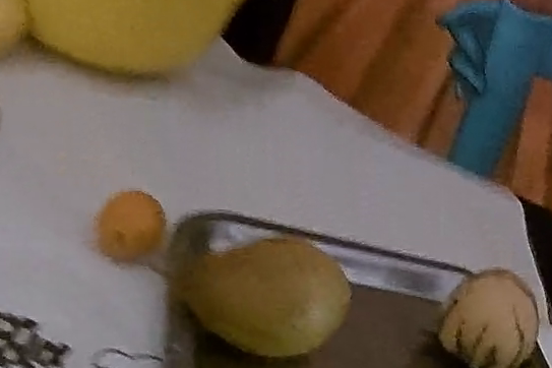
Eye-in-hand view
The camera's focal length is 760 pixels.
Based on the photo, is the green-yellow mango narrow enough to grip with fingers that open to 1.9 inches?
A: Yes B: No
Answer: B
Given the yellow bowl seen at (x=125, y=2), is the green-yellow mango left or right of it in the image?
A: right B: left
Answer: A
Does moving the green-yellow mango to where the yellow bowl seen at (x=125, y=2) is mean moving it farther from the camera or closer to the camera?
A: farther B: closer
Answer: A
